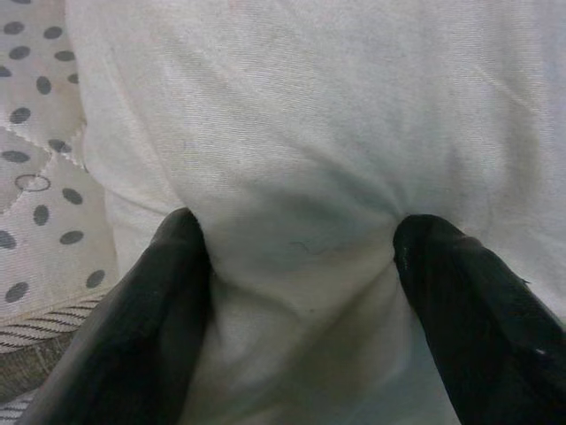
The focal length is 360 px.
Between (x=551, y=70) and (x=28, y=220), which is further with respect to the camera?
(x=28, y=220)

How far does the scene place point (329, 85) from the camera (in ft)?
0.238

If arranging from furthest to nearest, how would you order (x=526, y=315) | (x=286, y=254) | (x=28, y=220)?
1. (x=28, y=220)
2. (x=286, y=254)
3. (x=526, y=315)

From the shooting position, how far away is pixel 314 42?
7.1 cm

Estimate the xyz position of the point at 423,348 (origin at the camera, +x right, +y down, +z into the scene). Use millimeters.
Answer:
(34, 34, 88)

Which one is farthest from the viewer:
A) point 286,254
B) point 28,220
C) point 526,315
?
point 28,220

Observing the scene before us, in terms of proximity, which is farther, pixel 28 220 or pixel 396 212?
pixel 28 220

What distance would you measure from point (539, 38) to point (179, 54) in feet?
0.273

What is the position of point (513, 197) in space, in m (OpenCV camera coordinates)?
(0.062, -0.004, 0.098)

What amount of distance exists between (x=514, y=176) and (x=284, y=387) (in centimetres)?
8.0

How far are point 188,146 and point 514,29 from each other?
80 millimetres

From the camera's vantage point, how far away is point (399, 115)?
0.264 feet

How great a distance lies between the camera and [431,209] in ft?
0.309

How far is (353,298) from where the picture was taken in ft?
0.284

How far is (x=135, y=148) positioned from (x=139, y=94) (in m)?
0.017

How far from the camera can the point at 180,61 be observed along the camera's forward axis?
0.074 metres

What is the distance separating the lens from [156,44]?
7.3cm

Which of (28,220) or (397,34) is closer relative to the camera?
(397,34)

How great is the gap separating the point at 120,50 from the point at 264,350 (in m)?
0.075

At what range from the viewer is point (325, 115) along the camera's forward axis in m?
0.073

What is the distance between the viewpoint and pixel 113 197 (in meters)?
0.111

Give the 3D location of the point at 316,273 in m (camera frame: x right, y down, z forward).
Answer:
(0.007, 0.014, 0.084)
